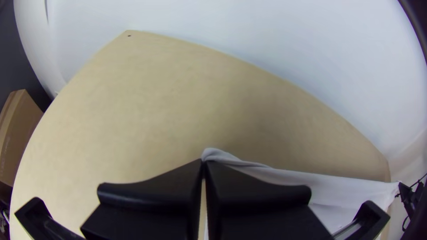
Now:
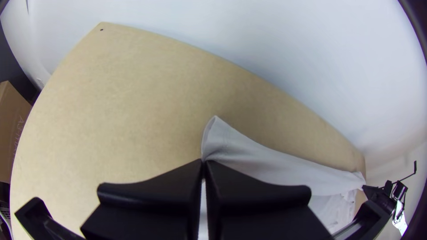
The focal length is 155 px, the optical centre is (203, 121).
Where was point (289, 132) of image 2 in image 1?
[324, 134]
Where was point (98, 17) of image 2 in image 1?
[122, 25]
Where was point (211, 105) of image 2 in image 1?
[251, 107]
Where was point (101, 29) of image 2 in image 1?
[129, 35]
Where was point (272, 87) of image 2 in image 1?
[302, 92]
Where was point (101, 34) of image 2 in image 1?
[128, 39]
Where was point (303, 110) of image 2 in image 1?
[332, 113]
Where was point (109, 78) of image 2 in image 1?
[140, 79]
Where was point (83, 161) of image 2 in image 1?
[105, 164]
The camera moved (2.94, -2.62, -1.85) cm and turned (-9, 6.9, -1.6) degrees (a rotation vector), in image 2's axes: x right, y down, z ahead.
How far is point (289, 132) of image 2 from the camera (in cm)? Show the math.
In image 1: (324, 134)
Lens distortion: too large to triangulate
Estimated depth ≈ 26.1 cm
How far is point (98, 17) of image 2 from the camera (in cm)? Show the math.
In image 1: (122, 25)
Lens distortion: too large to triangulate
Estimated depth ≈ 21.1 cm
